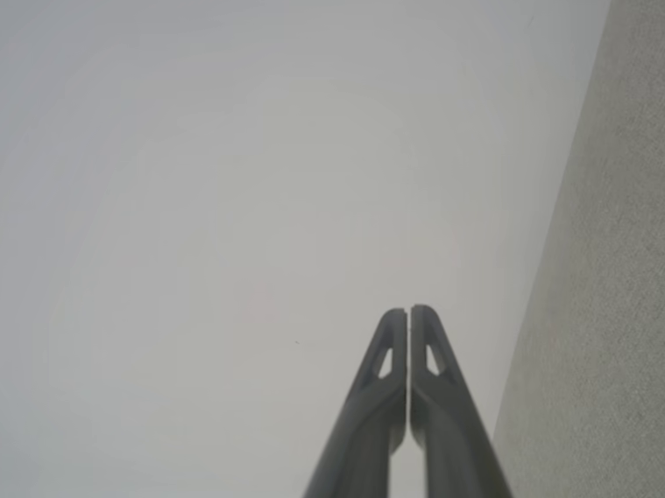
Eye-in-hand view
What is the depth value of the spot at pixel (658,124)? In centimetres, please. 19.8 centimetres.
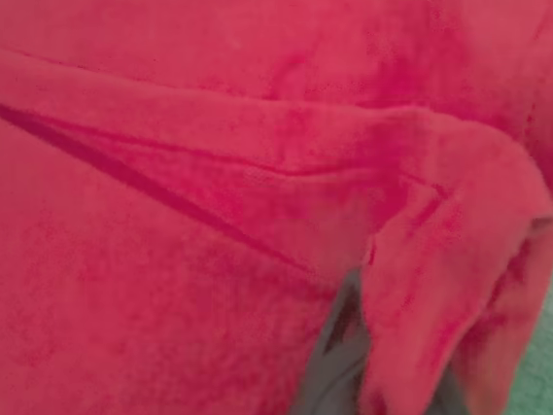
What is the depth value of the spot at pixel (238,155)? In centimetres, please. 10.6 centimetres.
